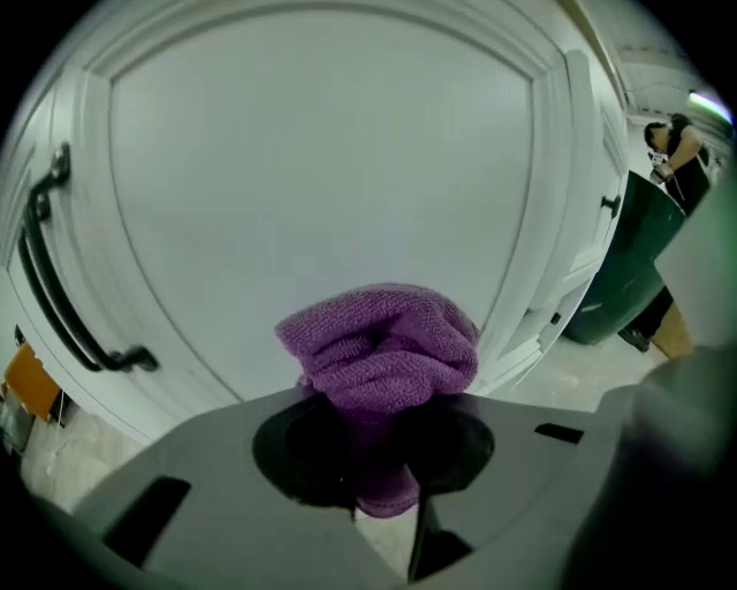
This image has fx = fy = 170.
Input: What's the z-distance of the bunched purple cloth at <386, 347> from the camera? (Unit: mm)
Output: approx. 79 mm
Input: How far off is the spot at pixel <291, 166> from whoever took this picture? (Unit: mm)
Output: approx. 46 mm
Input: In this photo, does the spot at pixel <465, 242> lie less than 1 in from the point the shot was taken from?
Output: no
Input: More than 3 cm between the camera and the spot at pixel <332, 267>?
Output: yes
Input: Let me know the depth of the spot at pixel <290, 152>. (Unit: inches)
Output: approx. 1.7 in
